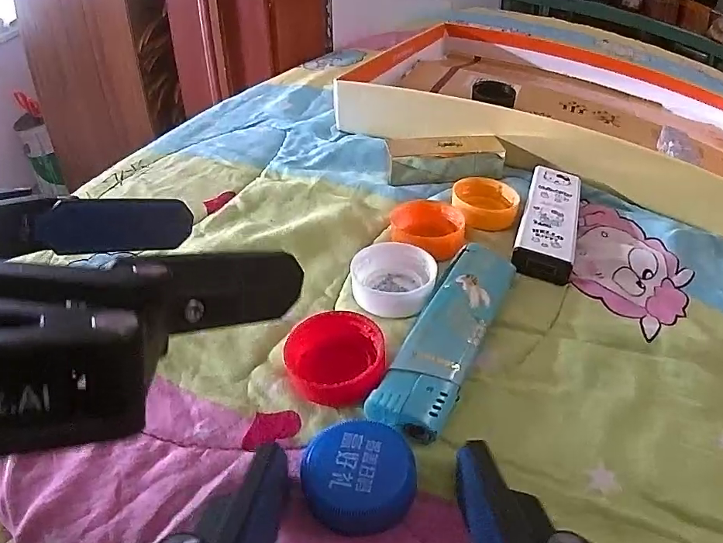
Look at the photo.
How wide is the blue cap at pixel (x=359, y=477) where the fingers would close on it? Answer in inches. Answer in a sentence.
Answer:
The true width of the blue cap at pixel (x=359, y=477) is 1.1 in.
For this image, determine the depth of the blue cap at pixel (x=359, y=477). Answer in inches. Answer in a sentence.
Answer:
By my estimate, the blue cap at pixel (x=359, y=477) is 4.4 in from the camera.
